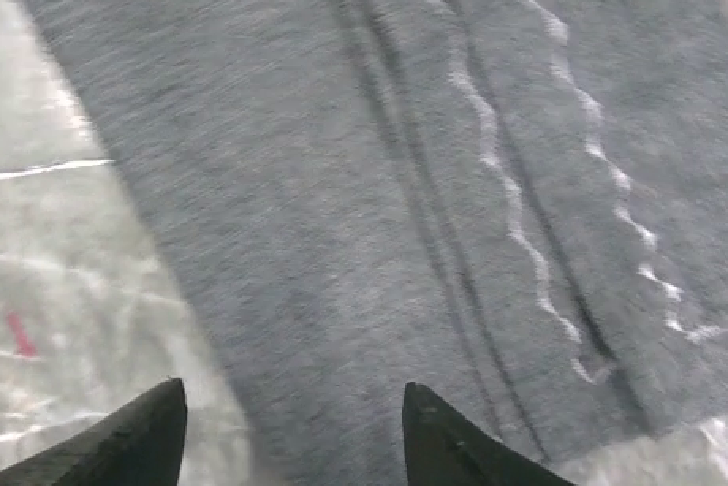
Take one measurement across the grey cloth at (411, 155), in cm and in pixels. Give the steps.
Actual size ≈ 16.2 cm
Endpoints: (175, 272), (719, 3)
Size in the image = √((719 - 175)² + (272 - 3)²) = 607 px
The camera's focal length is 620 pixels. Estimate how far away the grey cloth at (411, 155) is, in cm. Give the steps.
Depth = focal length × actual size / size in the image = 620 × 16.2 / 607 = 16.5 cm
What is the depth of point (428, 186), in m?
0.18
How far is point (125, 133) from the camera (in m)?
0.17
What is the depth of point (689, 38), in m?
0.16
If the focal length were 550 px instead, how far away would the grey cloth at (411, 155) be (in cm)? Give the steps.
Depth = focal length × actual size / size in the image = 550 × 16.2 / 607 = 14.7 cm
